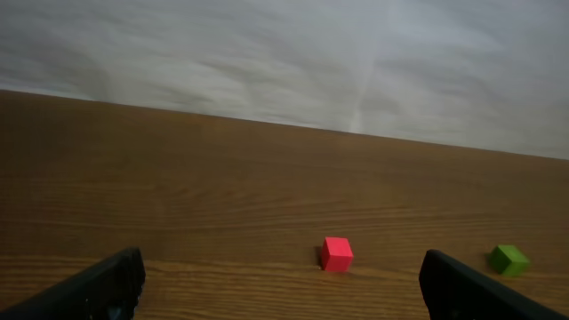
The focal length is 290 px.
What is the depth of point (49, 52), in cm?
54.7
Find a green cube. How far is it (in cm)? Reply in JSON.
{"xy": [508, 261], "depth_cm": 34.8}
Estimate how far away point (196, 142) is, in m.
0.51
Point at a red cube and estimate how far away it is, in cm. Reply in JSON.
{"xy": [336, 252], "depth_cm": 30.8}
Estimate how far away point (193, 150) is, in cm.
48.8
